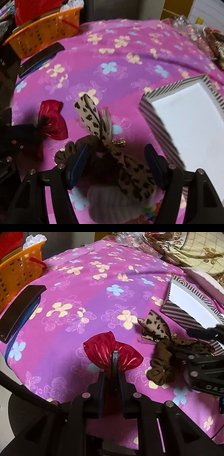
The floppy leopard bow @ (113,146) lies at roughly 0.128 m from the camera.
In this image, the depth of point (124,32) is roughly 0.333 m.
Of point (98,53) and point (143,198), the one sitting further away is point (98,53).
